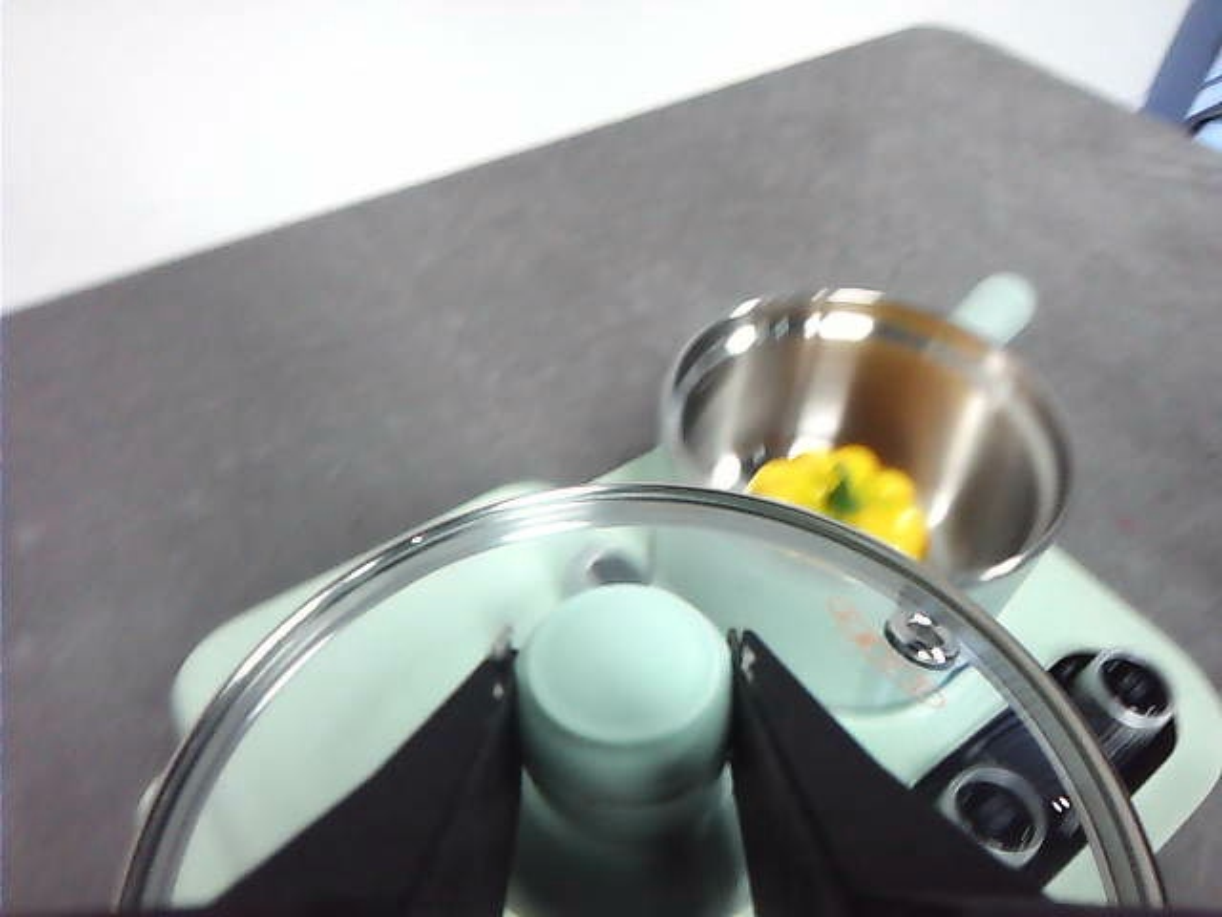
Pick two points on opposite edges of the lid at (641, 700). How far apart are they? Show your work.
Actual span ≈ 14.9 cm
Opposite edges: (212, 700), (1068, 700)
Span in pixels = 1068 − 212 = 856 px
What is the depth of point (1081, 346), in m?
0.600
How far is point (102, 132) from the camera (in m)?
0.538
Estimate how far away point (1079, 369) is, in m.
0.584
